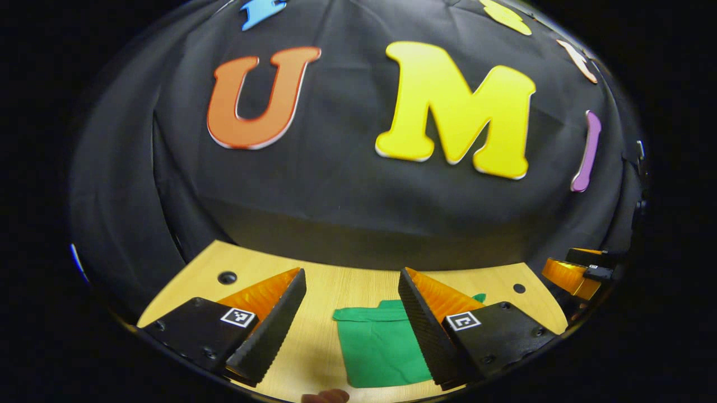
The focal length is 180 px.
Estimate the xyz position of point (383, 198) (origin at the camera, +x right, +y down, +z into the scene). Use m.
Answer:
(0.057, -0.014, 0.366)

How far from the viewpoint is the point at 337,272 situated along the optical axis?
0.470 meters

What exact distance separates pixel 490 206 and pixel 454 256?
18.3 cm

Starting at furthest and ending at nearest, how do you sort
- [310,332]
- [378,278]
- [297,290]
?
[378,278] > [310,332] > [297,290]

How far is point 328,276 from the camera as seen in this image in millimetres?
450

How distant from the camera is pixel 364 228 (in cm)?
40.2

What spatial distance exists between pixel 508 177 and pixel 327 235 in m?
0.478

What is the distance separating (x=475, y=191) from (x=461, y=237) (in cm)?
14.1

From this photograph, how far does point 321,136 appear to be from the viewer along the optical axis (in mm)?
313

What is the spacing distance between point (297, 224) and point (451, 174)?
368 millimetres

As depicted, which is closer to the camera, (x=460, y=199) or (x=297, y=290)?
(x=297, y=290)

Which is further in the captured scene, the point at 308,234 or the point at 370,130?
the point at 308,234

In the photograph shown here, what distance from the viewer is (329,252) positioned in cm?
44.9

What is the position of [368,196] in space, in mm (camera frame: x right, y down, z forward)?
(25, -20, 365)

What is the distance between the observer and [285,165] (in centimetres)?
34.1

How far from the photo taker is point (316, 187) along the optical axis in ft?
1.185

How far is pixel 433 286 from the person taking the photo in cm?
10.5

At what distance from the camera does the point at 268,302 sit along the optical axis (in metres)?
0.081

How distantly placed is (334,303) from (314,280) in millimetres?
96

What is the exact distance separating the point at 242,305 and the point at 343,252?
38.4 centimetres

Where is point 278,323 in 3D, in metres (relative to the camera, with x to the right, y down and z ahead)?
(-0.043, 0.074, 0.071)

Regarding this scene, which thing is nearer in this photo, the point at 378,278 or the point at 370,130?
the point at 370,130

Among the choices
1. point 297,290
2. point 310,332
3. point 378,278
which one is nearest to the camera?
point 297,290
